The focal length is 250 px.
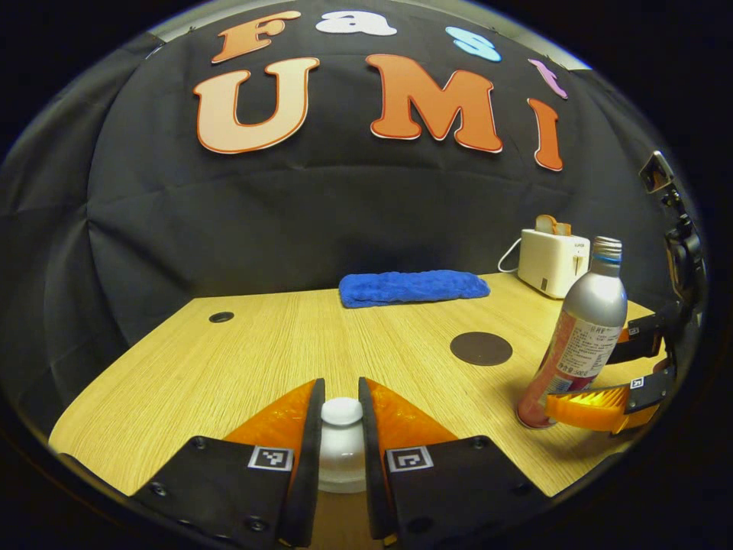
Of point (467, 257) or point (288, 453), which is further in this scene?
point (467, 257)

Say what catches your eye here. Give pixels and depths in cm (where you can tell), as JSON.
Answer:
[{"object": "white toaster", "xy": [553, 261]}, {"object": "dark round coaster", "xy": [481, 348], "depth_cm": 29.6}, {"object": "folded blue towel", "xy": [414, 288], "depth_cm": 49.4}, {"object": "bottle", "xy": [576, 336]}, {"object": "teacup lid", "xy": [341, 412], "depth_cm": 11.0}]

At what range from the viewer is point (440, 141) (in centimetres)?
45.6

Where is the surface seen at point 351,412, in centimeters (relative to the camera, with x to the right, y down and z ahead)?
(-0.6, 8.4, 11.1)

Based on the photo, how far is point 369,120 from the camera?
0.426m

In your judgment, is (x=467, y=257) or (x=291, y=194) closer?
(x=291, y=194)

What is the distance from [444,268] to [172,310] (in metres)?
0.727

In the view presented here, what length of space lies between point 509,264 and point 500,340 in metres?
0.406

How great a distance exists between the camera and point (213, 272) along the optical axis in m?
0.499

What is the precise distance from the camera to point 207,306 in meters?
0.477

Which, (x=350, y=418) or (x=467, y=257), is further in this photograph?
(x=467, y=257)

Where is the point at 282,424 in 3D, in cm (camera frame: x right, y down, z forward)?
(-3.8, 8.2, 9.1)

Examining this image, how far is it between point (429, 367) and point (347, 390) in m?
0.106

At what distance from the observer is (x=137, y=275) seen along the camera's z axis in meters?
0.401

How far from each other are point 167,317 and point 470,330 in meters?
0.700

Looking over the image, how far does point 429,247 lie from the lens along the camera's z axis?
564 mm

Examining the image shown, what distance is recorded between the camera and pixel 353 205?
0.503m

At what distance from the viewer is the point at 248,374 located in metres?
0.257
